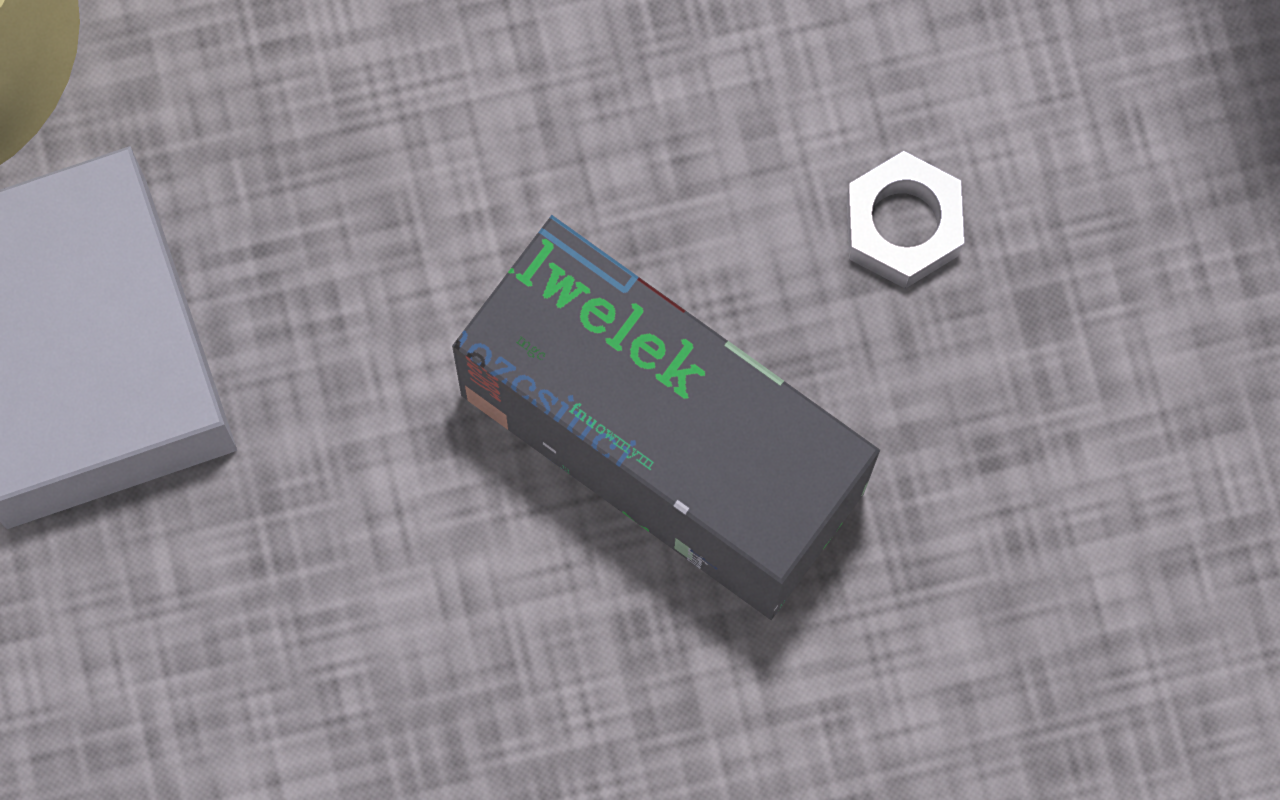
- the nut at (921, 186) range from camera (inches): 36.0
- lens-to-point (699, 560) distance (inches): 35.2
- distance camera to point (577, 428) (inches): 33.6
- camera-to-point (505, 375) distance (inches): 33.7
- depth at the box at (662, 417) (inches): 33.7
